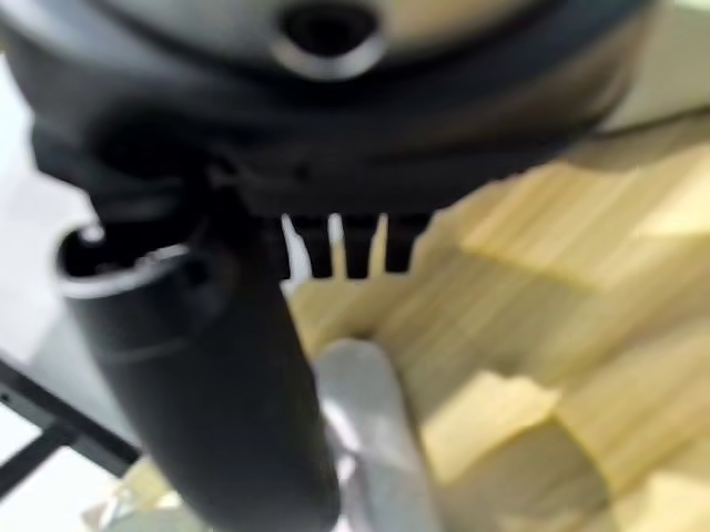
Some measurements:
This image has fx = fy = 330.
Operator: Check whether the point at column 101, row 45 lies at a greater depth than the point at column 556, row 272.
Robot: no
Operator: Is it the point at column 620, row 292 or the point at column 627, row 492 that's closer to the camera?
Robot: the point at column 627, row 492
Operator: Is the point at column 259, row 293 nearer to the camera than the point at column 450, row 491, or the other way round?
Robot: the point at column 259, row 293
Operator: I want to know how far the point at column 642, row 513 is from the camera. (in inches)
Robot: approximately 3.2 in
